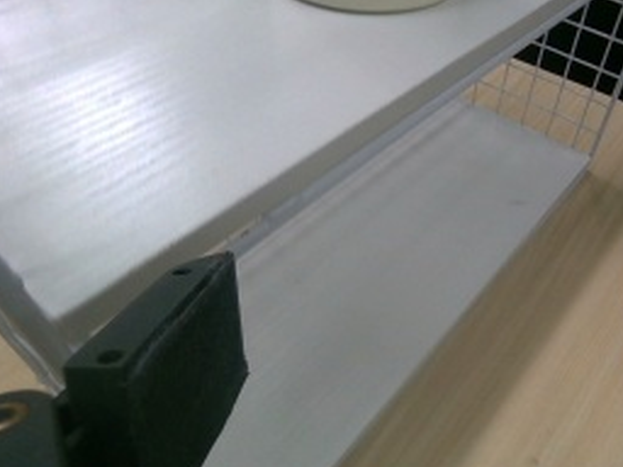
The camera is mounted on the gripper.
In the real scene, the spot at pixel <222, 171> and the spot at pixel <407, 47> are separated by 8 cm, point to point.
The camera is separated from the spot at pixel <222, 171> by 13 cm.
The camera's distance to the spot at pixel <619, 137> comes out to 46 cm.
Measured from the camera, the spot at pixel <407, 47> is 17 cm away.
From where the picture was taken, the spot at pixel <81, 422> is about 7 cm away.
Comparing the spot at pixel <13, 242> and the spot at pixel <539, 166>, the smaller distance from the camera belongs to the spot at pixel <13, 242>.
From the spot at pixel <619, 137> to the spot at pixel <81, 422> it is 52 cm.
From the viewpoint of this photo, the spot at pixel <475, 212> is 38 cm away.
